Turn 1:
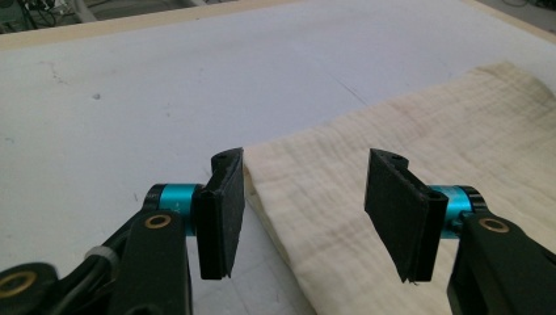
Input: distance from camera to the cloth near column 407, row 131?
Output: approximately 22.2 cm
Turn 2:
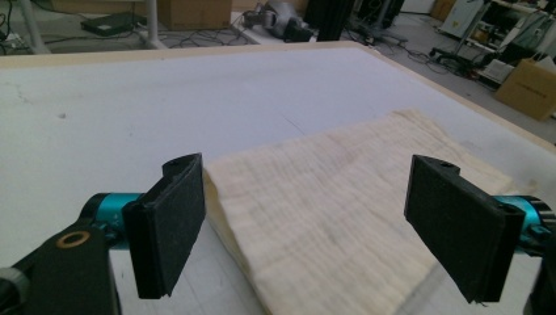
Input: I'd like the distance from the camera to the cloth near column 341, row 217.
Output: approximately 21.1 cm
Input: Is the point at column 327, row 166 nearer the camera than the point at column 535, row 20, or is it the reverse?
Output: the point at column 327, row 166
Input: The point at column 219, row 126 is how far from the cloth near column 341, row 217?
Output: approximately 14.0 cm
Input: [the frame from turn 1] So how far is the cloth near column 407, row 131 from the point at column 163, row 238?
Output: approximately 20.7 cm
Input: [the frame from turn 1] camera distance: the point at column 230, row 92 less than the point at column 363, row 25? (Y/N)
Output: Y
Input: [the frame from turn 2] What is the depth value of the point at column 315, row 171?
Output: approximately 23.3 cm
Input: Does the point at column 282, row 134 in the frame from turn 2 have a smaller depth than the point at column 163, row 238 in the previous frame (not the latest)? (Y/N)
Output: N
